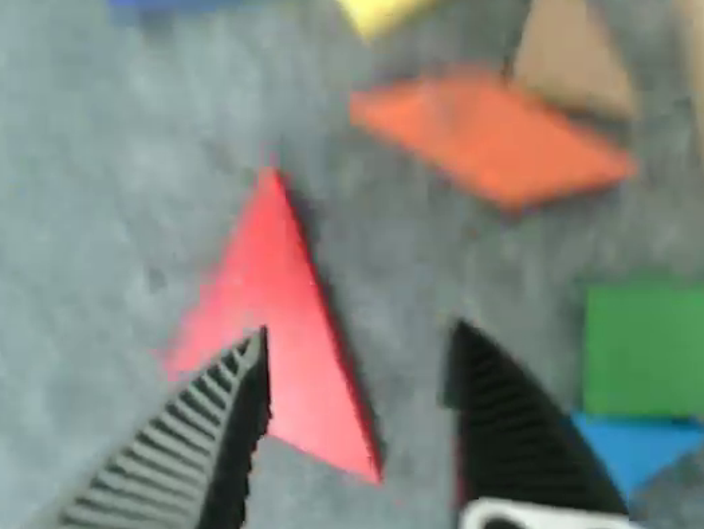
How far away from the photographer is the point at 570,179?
15.0 cm

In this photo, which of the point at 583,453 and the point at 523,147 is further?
the point at 523,147

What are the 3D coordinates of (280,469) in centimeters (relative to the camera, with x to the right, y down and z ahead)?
(-2.1, 5.9, 17.5)

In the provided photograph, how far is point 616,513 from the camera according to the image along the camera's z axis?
7.9cm

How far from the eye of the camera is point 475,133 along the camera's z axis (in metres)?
0.15

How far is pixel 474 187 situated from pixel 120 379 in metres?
0.11

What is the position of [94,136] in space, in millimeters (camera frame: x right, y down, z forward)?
(-69, -34, 161)

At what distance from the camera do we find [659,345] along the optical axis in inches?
6.20

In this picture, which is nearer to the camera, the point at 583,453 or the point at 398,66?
the point at 583,453

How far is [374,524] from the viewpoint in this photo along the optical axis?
0.582 ft

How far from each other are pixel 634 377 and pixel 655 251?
33 millimetres

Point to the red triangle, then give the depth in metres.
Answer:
(282, 332), 0.163 metres

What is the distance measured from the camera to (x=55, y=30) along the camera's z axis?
0.514ft

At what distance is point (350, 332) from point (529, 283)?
0.164 feet

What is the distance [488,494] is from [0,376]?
15.0 centimetres

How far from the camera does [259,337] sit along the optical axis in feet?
0.38

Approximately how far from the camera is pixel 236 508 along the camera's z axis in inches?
3.78
